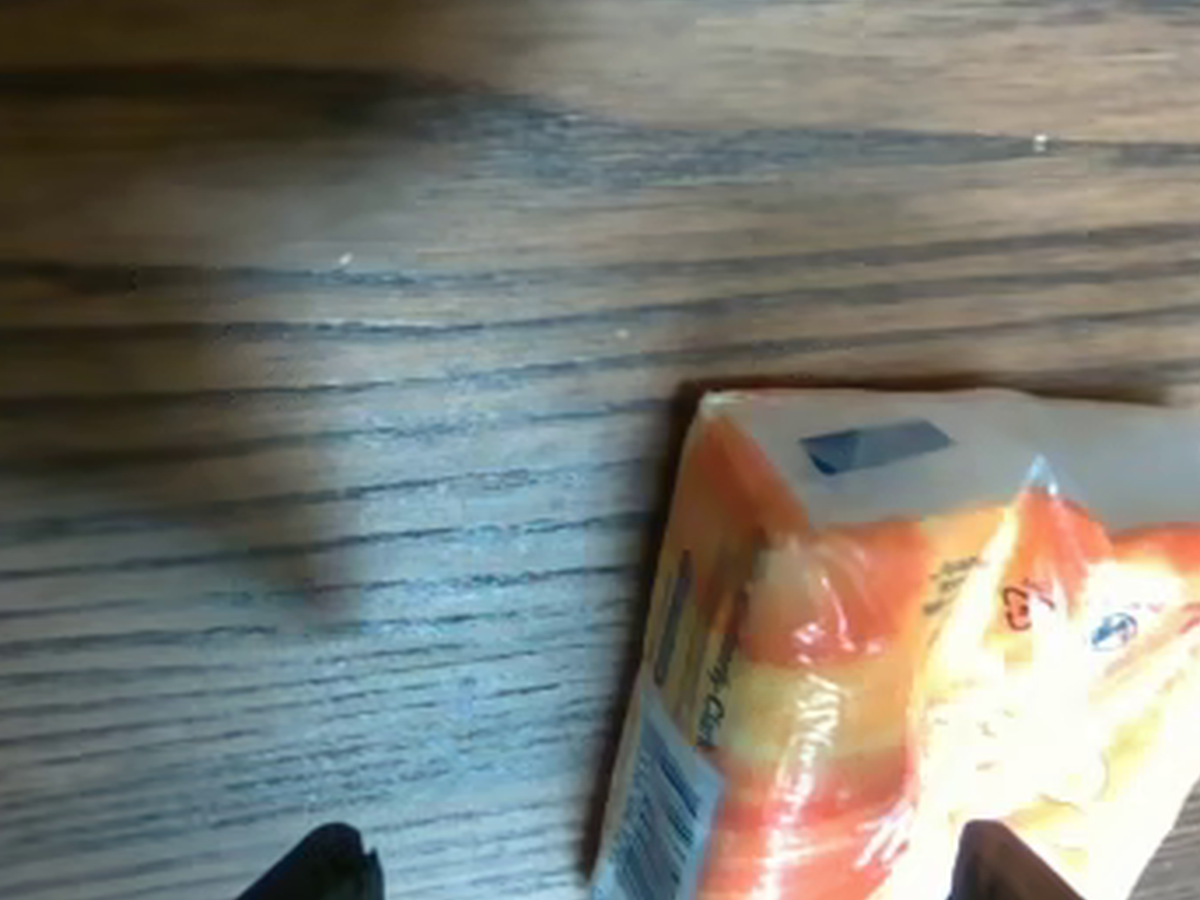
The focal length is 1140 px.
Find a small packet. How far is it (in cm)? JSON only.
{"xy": [995, 579], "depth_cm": 9.1}
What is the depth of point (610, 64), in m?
0.08
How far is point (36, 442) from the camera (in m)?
0.09
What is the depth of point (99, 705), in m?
0.11
